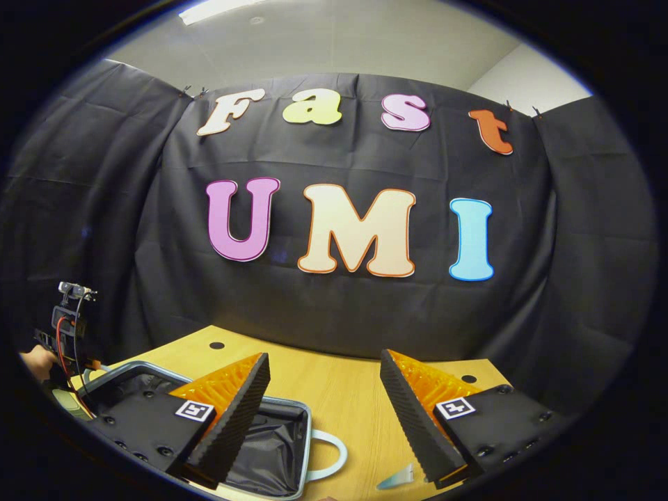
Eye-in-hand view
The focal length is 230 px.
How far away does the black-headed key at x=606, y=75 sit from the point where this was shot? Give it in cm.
black-headed key not found

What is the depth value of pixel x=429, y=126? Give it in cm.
70.7 centimetres

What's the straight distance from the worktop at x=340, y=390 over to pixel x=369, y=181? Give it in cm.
73.1 centimetres

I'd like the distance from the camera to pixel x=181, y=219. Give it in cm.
73.5 centimetres

